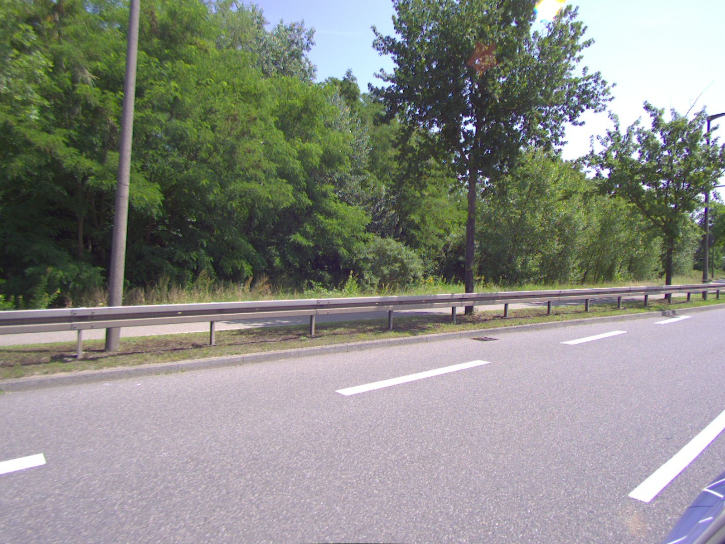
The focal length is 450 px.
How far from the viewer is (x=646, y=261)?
32527mm

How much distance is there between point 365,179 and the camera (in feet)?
72.5

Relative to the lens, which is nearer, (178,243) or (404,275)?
(178,243)

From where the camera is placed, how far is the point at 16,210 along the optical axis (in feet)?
36.8

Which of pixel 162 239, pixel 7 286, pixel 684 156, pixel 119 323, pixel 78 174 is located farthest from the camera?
pixel 684 156

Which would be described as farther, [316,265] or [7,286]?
[316,265]

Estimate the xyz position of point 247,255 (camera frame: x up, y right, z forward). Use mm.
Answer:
(591, -4460, 17289)

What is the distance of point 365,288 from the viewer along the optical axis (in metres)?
18.6

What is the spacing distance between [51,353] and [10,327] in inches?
40.7

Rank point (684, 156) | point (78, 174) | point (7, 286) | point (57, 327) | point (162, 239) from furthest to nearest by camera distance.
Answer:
point (684, 156) → point (162, 239) → point (78, 174) → point (7, 286) → point (57, 327)

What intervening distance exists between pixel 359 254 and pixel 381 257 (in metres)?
1.14

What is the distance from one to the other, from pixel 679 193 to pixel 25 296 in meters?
23.0

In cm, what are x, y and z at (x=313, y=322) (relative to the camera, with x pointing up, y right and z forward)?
(-115, -115, 1059)

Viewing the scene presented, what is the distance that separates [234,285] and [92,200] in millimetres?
5225

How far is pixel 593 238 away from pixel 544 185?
776 cm

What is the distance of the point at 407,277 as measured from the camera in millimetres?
19162

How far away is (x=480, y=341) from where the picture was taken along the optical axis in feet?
31.1

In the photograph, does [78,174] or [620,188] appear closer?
[78,174]

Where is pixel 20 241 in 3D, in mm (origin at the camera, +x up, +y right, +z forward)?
(749, -8815, 11457)

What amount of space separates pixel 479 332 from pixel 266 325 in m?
4.85

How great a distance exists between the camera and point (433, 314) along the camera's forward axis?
12405mm

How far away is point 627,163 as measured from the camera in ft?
57.7

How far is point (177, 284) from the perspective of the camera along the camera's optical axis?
46.0ft
